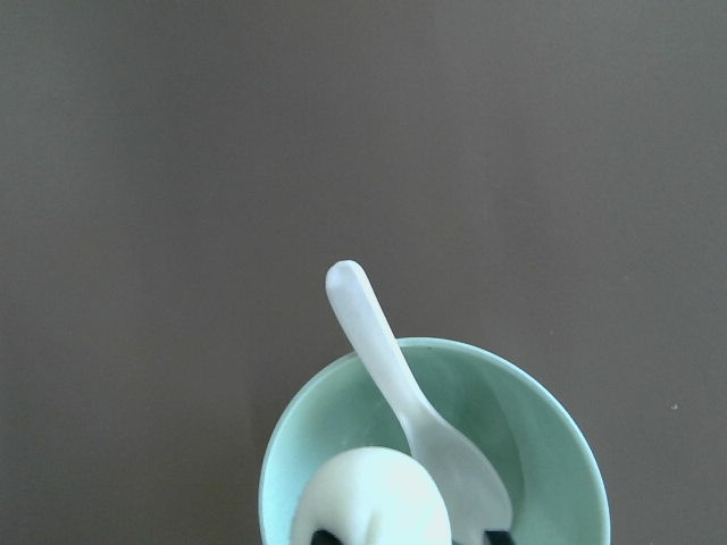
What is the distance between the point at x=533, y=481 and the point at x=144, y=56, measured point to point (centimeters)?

About 30.5 cm.

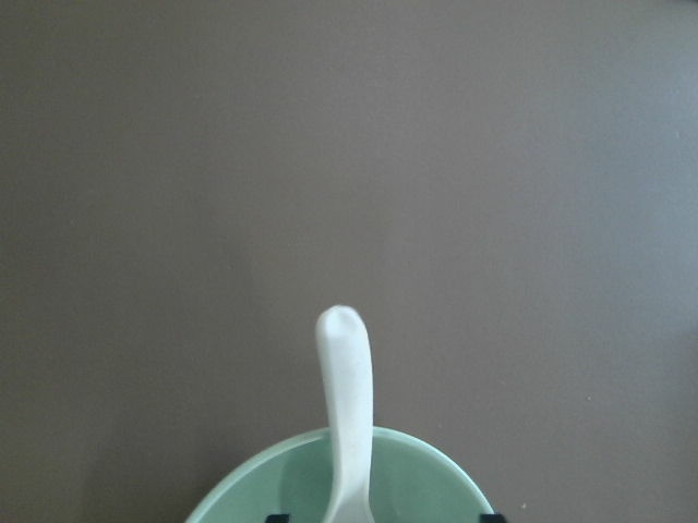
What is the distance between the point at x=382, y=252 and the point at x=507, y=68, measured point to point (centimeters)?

About 14.1 cm.

